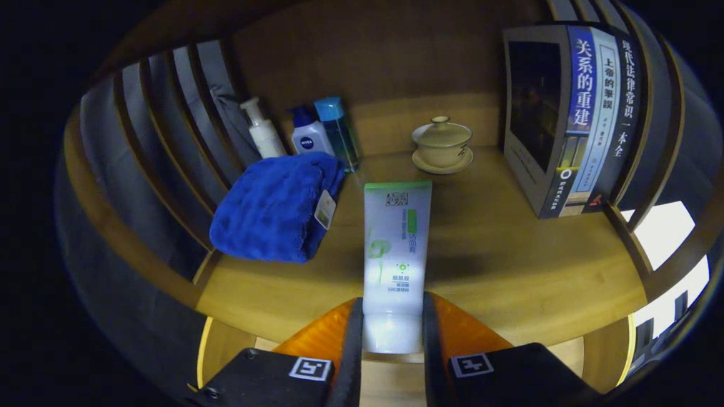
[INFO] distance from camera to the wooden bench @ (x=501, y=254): 19.9 cm
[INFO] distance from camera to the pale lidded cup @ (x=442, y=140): 28.7 cm
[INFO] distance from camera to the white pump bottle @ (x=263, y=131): 37.3 cm
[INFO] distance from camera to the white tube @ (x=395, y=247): 13.0 cm
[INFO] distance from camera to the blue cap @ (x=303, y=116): 34.3 cm
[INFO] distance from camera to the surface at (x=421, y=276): 12.3 cm
